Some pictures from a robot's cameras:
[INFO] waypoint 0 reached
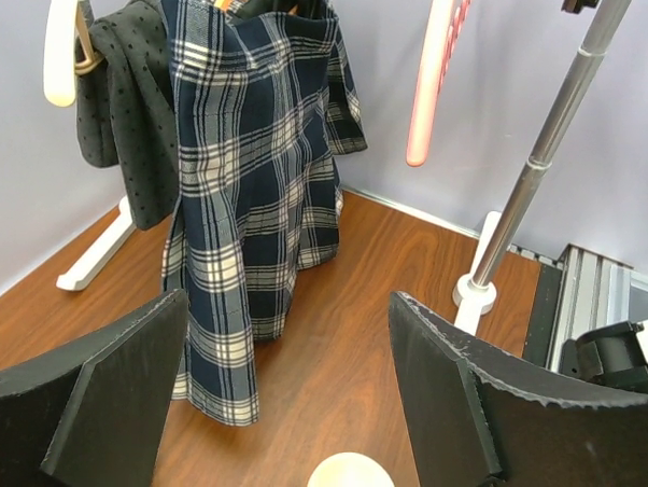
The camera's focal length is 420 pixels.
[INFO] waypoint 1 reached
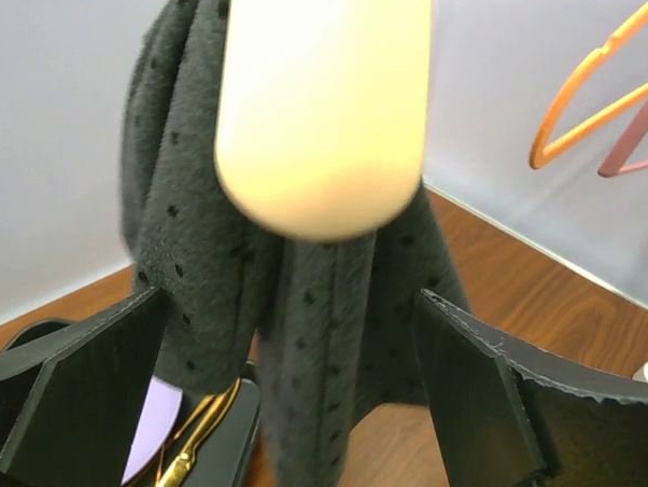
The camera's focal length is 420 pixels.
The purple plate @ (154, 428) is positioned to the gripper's left.
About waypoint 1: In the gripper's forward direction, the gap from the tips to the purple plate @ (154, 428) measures 0.061 m.
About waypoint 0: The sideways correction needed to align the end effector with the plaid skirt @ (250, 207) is 0.050 m to the left.
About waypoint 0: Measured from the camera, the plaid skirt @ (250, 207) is 0.418 m away.
